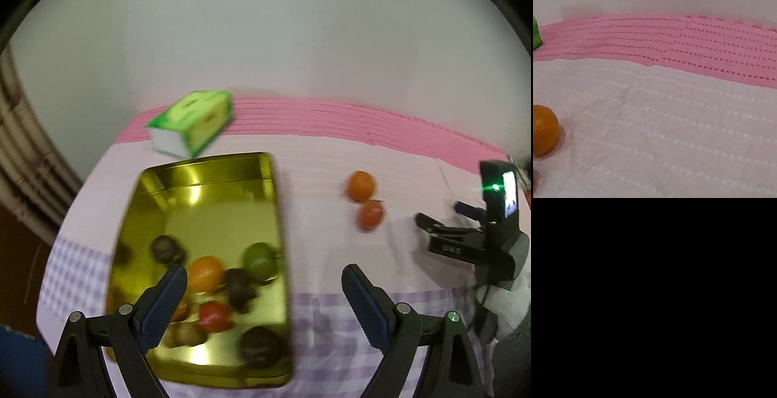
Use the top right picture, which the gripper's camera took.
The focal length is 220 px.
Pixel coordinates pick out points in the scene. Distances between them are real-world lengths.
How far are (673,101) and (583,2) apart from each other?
33.1 centimetres

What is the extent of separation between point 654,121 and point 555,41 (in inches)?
11.39

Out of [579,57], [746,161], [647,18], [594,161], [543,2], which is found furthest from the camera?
[543,2]

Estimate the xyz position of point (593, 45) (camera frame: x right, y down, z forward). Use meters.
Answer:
(-0.085, -0.075, 0.284)

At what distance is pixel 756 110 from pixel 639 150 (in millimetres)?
91

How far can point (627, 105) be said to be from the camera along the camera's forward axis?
17.7cm

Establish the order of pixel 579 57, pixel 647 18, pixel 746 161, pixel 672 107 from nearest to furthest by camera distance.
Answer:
pixel 746 161, pixel 672 107, pixel 579 57, pixel 647 18

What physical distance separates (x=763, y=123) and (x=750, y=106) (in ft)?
0.064

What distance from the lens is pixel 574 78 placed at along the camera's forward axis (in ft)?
0.742

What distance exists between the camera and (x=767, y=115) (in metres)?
0.146

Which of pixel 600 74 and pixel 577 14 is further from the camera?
pixel 577 14

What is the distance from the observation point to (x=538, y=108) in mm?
152

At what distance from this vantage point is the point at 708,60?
0.211 m

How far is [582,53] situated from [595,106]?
4.77 inches

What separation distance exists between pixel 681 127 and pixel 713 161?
36mm

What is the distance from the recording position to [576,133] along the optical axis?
16.4 centimetres

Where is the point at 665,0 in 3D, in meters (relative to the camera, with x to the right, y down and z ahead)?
(0.008, -0.157, 0.319)

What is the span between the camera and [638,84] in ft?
0.642

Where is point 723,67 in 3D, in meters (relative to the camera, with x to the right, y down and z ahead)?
(0.063, -0.032, 0.199)

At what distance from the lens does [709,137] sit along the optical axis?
0.139 meters

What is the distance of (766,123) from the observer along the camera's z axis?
0.460 feet

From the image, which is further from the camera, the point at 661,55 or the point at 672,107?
the point at 661,55
